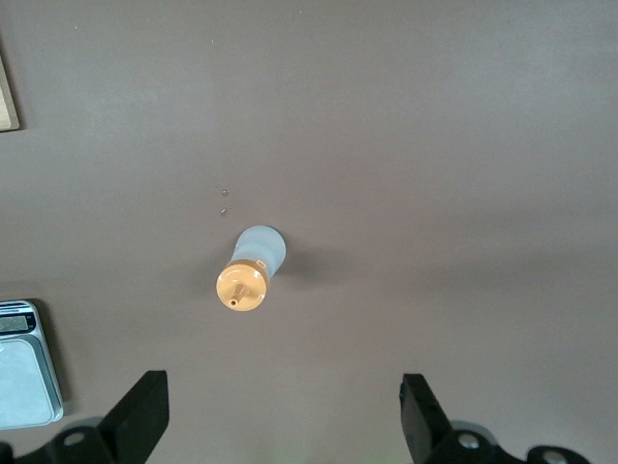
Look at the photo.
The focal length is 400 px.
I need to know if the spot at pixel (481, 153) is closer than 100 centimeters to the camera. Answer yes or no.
Yes
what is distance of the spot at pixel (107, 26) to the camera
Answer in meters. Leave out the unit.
0.515
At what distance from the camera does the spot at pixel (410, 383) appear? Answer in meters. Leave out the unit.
0.137
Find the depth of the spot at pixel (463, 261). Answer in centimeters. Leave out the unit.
56.9
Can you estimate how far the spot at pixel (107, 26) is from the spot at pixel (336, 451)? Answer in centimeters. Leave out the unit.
70.6
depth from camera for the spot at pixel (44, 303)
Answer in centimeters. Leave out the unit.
60.4
